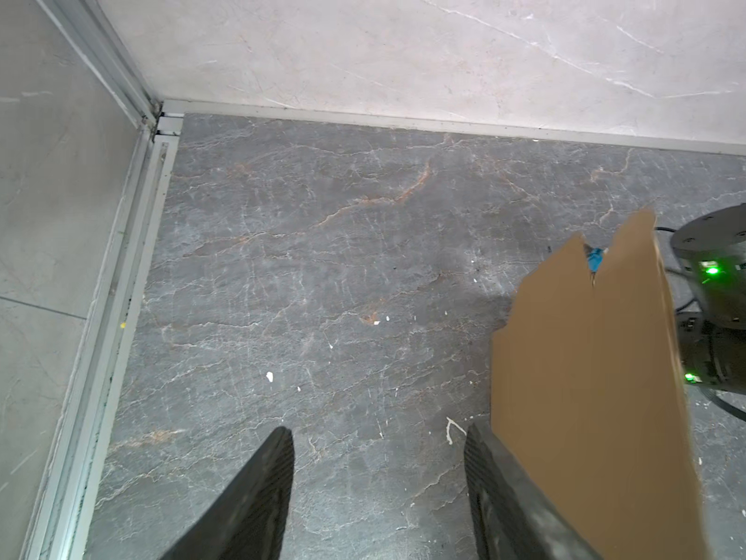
Is the marble @ (348,248) sitting left or right of the fingertips? Reply in plain English. The side of the gripper that the marble @ (348,248) is on is the left.
What forward distance along the tool axis separates the fingertips from the marble @ (348,248) in mm? A rough figure will do. Reply in plain English. The remaining forward travel before the fingers are even with the marble @ (348,248) is 305 mm.
